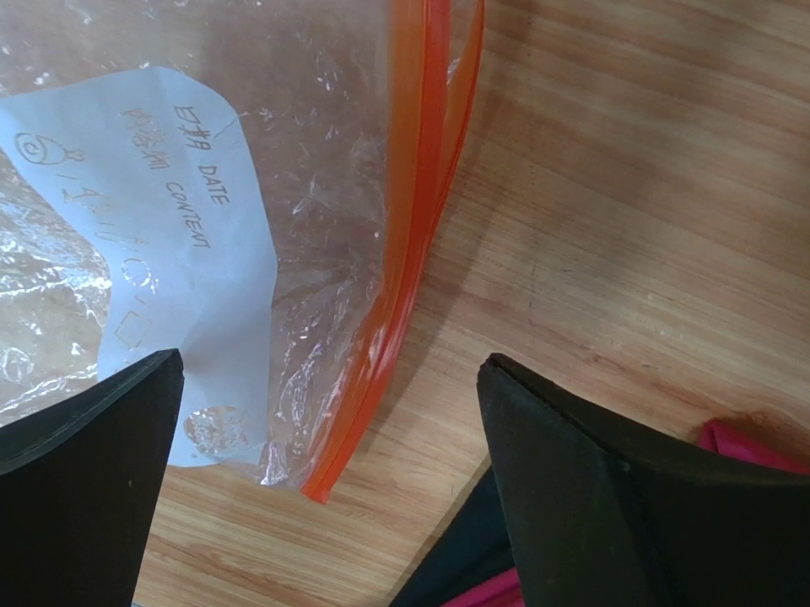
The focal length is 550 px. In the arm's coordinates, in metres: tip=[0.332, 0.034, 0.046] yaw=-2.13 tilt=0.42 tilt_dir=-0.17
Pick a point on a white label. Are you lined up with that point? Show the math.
White label: at (122, 142)
Where the gripper would land: (343, 307)
Gap right in the image ≈ -0.039 m
Gap up in the image ≈ 0.062 m
Image right, in the arm's axes = (cos(yaw), sin(yaw)) = (cos(-2.13), sin(-2.13)) = (-0.531, -0.848)
Image up, in the arm's axes = (-sin(yaw), cos(yaw)) = (0.848, -0.531)
Move = gap right × image right + gap up × image up = -0.039 × (-0.531, -0.848) + 0.062 × (0.848, -0.531) = (0.073, 0.000) m
Goal = tip + move = (0.332, 0.034) + (0.073, 0.000) = (0.405, 0.034) m
Distance to move = √(0.073² + 0.000²) = 0.073 m
Lined up (within 0.02 m)? 0.073 ≥ 0.02, so no
